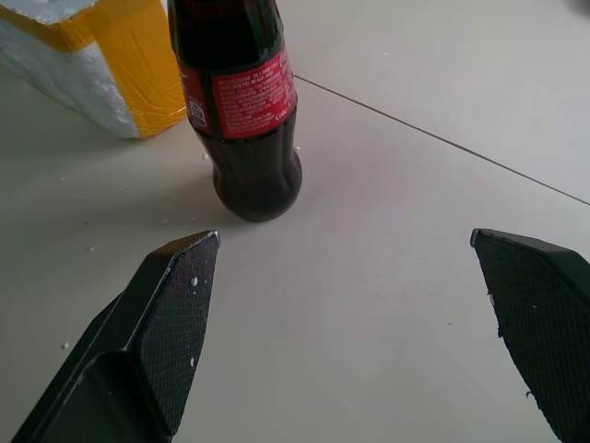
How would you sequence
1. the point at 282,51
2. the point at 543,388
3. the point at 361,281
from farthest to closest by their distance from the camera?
the point at 361,281
the point at 282,51
the point at 543,388

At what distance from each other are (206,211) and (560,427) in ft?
0.665

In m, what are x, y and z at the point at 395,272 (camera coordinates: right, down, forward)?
(0.060, 0.029, 0.206)

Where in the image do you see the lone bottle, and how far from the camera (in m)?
[241,120], 0.164 m

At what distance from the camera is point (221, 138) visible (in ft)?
0.567

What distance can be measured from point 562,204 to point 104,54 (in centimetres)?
29.4

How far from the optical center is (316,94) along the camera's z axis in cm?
29.4

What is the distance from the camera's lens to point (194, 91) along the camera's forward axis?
15.7 centimetres

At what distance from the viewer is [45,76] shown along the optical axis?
0.249m

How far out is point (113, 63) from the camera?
0.211 m

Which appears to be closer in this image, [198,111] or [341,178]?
[198,111]

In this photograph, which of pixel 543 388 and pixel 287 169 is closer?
pixel 543 388

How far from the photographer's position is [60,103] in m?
0.293

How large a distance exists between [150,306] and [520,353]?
78 mm

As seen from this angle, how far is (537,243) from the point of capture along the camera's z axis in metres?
0.082

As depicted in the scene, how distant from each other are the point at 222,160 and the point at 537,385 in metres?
0.161

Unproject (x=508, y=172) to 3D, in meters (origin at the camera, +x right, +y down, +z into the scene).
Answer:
(0.149, -0.034, 0.246)

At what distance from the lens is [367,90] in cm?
29.4
